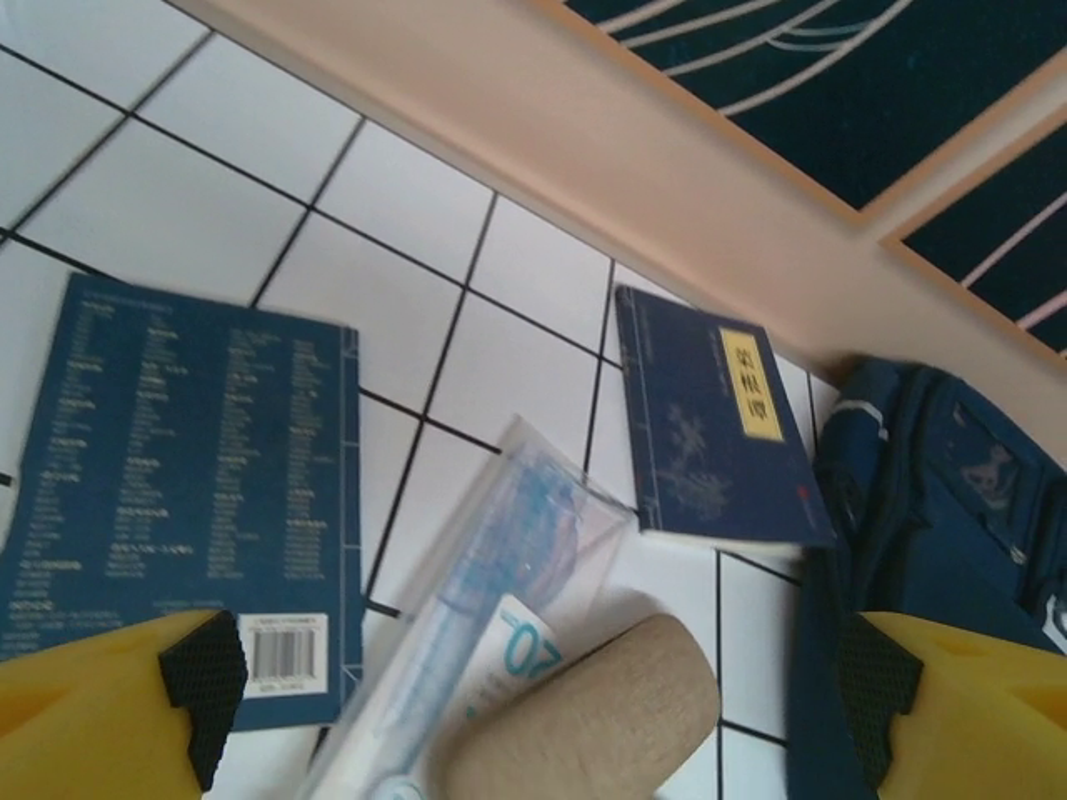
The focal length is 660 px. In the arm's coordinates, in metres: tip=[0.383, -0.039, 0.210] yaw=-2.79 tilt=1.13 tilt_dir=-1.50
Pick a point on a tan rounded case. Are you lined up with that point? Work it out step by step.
Tan rounded case: at (584, 719)
Where the gripper would land if it went straight down: (258, 766)
Gap right in the picture ≈ 0.116 m
Gap up in the picture ≈ 0.020 m
Picture right, in the arm's axes = (cos(yaw), sin(yaw)) = (cos(-2.79), sin(-2.79)) = (-0.939, -0.344)
Picture up, in the arm's axes = (-sin(yaw), cos(yaw)) = (0.344, -0.939)
Move = gap right × picture right + gap up × picture up = 0.116 × (-0.939, -0.344) + 0.020 × (0.344, -0.939) = (-0.102, -0.059) m
Target = tip + move = (0.383, -0.039) + (-0.102, -0.059) = (0.281, -0.098) m
Distance to move = √((-0.102)² + (-0.059)²) = 0.118 m
Lined up (within 0.02 m)? 0.118 ≥ 0.02, so no
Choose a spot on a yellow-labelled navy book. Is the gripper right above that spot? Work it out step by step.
Yellow-labelled navy book: at (709, 417)
Where the gripper would land if it went straight down: (258, 766)
Gap right in the picture ≈ 0.238 m
Gap up in the picture ≈ 0.216 m
Picture right, in the arm's axes = (cos(yaw), sin(yaw)) = (cos(-2.79), sin(-2.79)) = (-0.939, -0.344)
Picture up, in the arm's axes = (-sin(yaw), cos(yaw)) = (0.344, -0.939)
Move = gap right × picture right + gap up × picture up = 0.238 × (-0.939, -0.344) + 0.216 × (0.344, -0.939) = (-0.149, -0.285) m
Target = tip + move = (0.383, -0.039) + (-0.149, -0.285) = (0.234, -0.324) m
Distance to move = √((-0.149)² + (-0.285)²) = 0.322 m
Lined up (within 0.02 m)? 0.322 ≥ 0.02, so no
